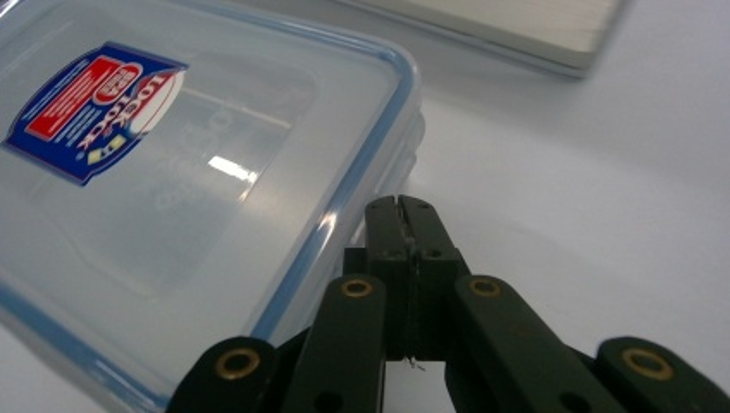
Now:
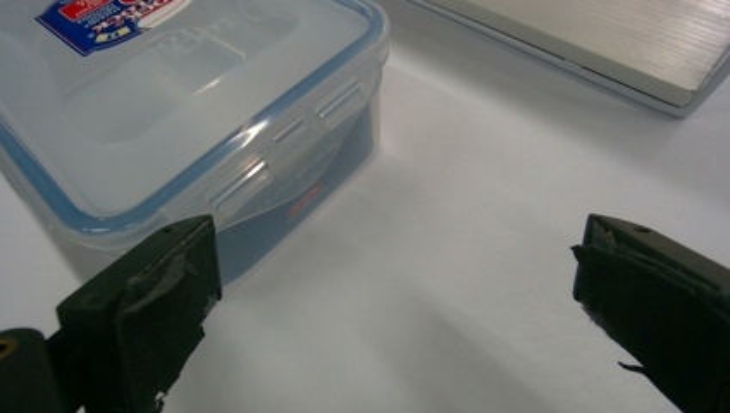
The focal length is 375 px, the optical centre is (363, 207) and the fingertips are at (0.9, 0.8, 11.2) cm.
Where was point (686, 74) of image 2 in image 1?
[580, 36]
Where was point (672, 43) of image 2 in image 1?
[565, 5]
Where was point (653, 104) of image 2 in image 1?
[555, 68]
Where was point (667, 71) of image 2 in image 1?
[563, 35]
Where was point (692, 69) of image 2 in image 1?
[586, 29]
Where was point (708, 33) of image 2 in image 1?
out of view
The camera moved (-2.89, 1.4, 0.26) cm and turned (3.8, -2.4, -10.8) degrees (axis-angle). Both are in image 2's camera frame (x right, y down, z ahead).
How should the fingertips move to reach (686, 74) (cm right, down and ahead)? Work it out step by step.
Same point in image 1: (580, 36)
Lens distortion: small
Corrected for the turn = (580, 36) rotated by (-3.8, 2.4, 10.8) degrees = (622, 106)
Parallax in x = 622 - 686 = -64 px
Pixels from centre = 622 - 363 = 259 px
Depth = (focal length * move right - pixels from centre * move ahead) / parallax = (375 * (-2.89) - 259 * 0.26) / (-64) = (-1083.75 - 67.34) / (-64) = -1151.09 / (-64) = 18.0 cm
Right of the camera ≈ 15.7 cm
Down from the camera ≈ -6.4 cm
Offset = (right, down, depth) - fingertips = (15.7, -6.4, 18.0) - (0.9, 0.8, 11.2) = (14.8, -7.2, 6.8) cm
Between the fingers? no
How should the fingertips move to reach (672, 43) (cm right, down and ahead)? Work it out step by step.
Same point in image 1: (565, 5)
Lens distortion: small
Corrected for the turn = (565, 5) rotated by (-3.8, 2.4, 10.8) degrees = (611, 73)
Parallax in x = 611 - 672 = -61 px
Pixels from centre = 611 - 363 = 248 px
Depth = (focal length * move right - pixels from centre * move ahead) / parallax = (375 * (-2.89) - 248 * 0.26) / (-61) = (-1083.75 - 64.48) / (-61) = -1148.23 / (-61) = 18.8 cm
Right of the camera ≈ 15.7 cm
Down from the camera ≈ -8.3 cm
Offset = (right, down, depth) - fingertips = (15.7, -8.3, 18.8) - (0.9, 0.8, 11.2) = (14.8, -9.1, 7.6) cm
Between the fingers? no
